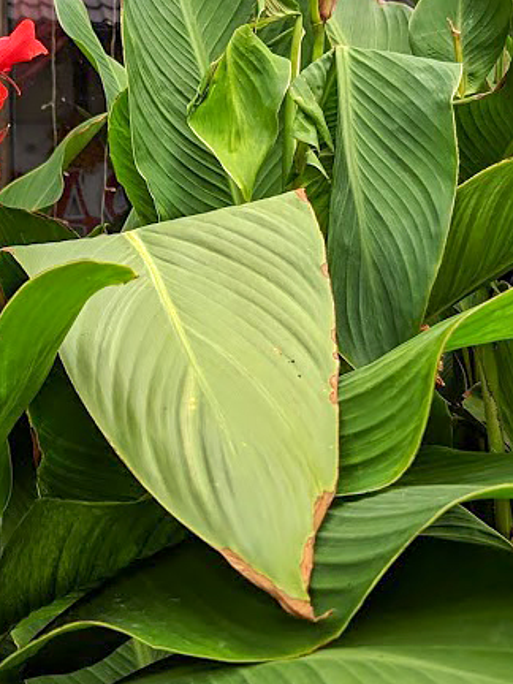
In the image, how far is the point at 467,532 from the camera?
1.57 feet

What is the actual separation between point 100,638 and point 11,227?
0.94 ft

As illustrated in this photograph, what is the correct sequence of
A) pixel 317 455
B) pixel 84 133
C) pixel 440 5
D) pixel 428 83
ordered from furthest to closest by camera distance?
pixel 84 133
pixel 440 5
pixel 428 83
pixel 317 455

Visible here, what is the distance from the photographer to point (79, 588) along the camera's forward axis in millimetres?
432

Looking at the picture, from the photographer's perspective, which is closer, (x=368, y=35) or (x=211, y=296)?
(x=211, y=296)

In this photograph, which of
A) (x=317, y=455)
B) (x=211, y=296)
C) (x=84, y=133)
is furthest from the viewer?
(x=84, y=133)

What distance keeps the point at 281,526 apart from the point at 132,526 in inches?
5.2

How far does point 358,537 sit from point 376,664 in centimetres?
4

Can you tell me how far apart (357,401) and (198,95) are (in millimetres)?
268

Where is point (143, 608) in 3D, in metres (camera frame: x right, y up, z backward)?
(-0.04, -0.10, -0.38)

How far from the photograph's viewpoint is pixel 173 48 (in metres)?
0.63

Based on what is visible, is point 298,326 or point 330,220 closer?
point 298,326

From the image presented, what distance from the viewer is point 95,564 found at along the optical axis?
1.40 ft

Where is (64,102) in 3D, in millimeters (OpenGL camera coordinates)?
(-270, 337, -1365)

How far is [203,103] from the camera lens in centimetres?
53

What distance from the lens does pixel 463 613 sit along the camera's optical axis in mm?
331

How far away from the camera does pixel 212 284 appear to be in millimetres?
383

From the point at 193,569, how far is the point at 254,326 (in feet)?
0.31

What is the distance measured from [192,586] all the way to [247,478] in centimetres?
9

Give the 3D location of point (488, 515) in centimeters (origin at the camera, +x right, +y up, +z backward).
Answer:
(16, -12, -72)

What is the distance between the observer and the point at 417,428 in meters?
0.34

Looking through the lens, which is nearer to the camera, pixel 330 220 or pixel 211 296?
pixel 211 296

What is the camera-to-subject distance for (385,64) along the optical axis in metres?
0.55
